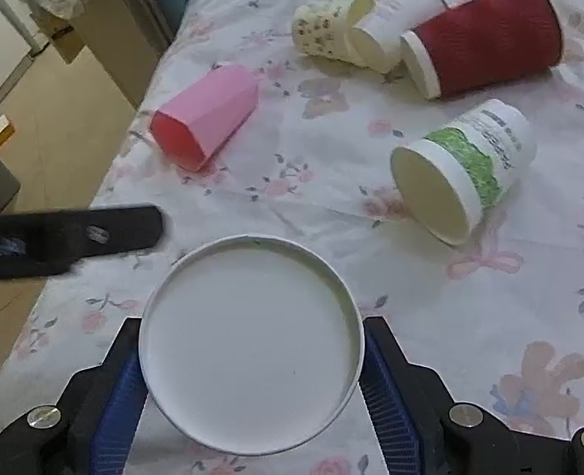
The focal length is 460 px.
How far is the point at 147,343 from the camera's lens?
99 millimetres

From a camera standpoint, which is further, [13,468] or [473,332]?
[473,332]

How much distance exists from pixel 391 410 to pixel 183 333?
0.159 ft

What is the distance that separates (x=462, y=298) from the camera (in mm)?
264

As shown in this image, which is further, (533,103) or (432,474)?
(533,103)

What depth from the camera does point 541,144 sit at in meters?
0.30

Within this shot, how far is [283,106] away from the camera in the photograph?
0.41 meters

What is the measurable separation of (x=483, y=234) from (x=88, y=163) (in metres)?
1.34

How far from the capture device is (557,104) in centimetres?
31.8

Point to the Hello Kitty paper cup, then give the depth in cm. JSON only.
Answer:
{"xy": [251, 346], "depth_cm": 10.0}

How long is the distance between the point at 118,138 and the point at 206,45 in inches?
38.58

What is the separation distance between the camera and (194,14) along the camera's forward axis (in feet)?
1.83

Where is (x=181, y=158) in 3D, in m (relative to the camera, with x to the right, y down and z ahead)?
(-0.098, -0.070, 0.402)

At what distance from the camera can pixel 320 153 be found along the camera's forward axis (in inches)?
14.49

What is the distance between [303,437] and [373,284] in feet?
0.67

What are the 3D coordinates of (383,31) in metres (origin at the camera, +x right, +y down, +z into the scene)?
(0.081, -0.174, 0.362)

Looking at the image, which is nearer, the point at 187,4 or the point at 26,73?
the point at 187,4

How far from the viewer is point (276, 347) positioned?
100 millimetres
